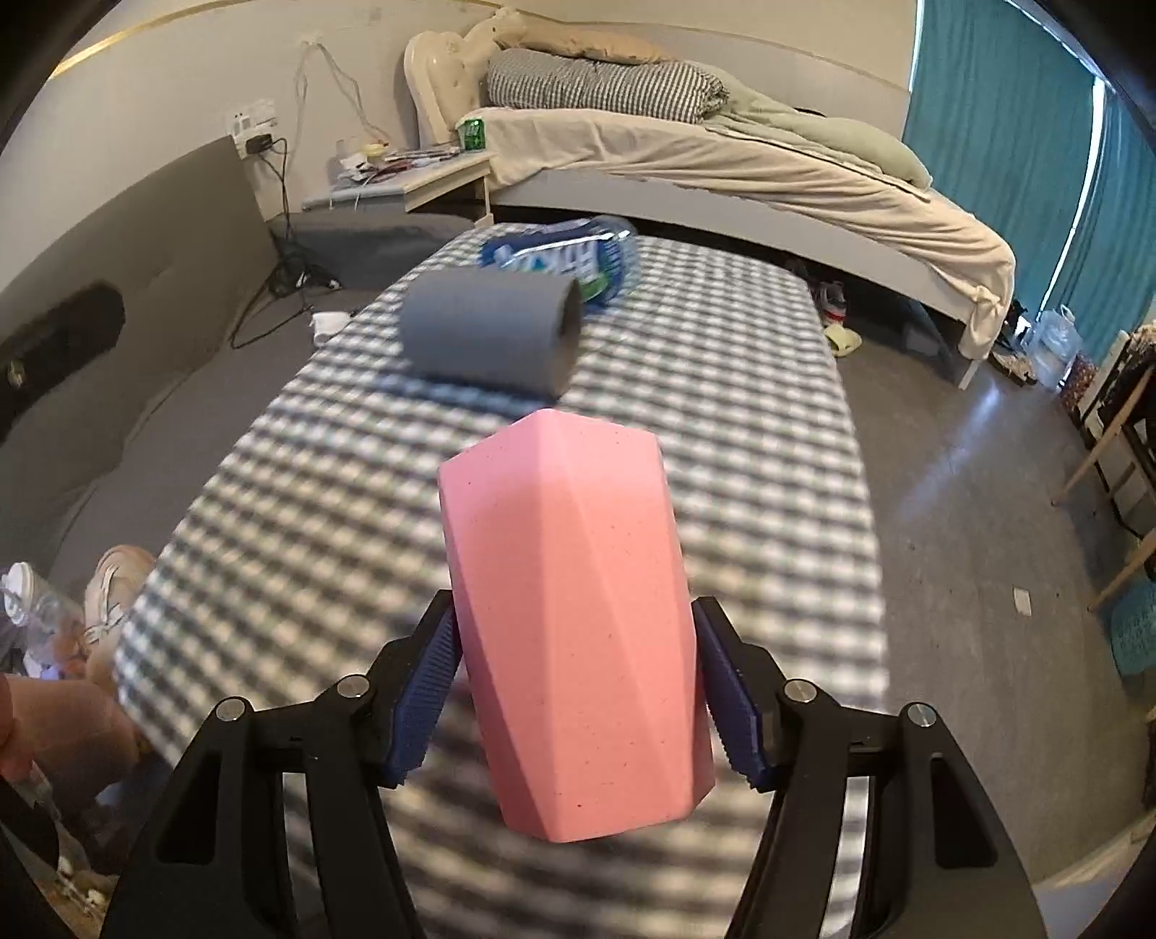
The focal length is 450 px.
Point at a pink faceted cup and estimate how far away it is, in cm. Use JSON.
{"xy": [578, 622], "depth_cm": 8.5}
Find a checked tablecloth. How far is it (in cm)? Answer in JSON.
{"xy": [303, 506], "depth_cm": 20.8}
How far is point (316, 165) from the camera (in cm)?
86.4
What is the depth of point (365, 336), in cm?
31.0
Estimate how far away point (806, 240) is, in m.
1.081
